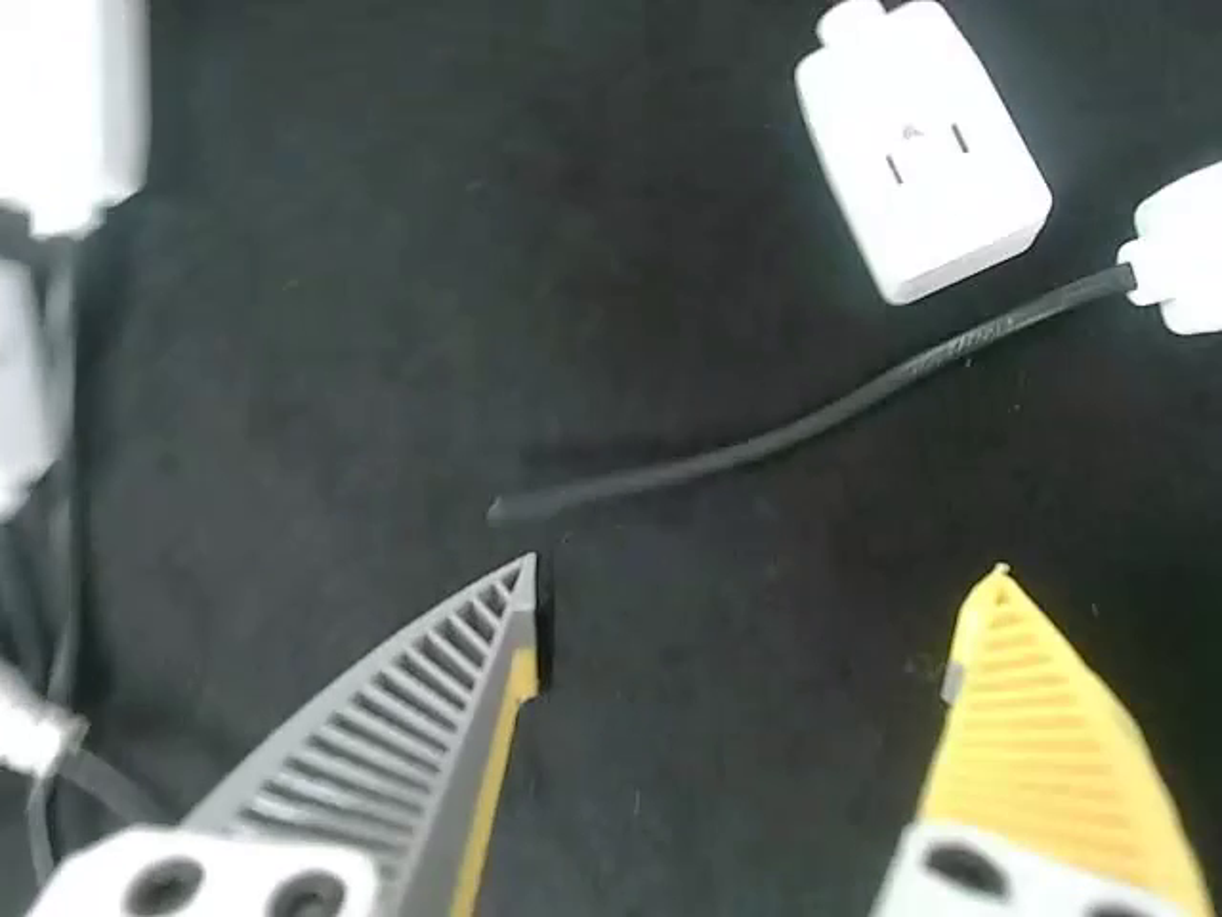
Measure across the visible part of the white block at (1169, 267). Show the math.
Physical span ≈ 2.7 cm
Endpoints: (1169, 184), (1169, 329)
Apparent span = 329 - 184 = 145 px
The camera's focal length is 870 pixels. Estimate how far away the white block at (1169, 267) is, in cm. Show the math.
Depth = focal length × physical span / apparent span = 870 × 2.7 / 145 = 16.2 cm
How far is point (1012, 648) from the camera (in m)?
0.109
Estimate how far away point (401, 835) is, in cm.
8.1
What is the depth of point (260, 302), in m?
0.204
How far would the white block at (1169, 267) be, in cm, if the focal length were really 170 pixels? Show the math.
Depth = focal length × physical span / apparent span = 170 × 2.7 / 145 = 3.2 cm
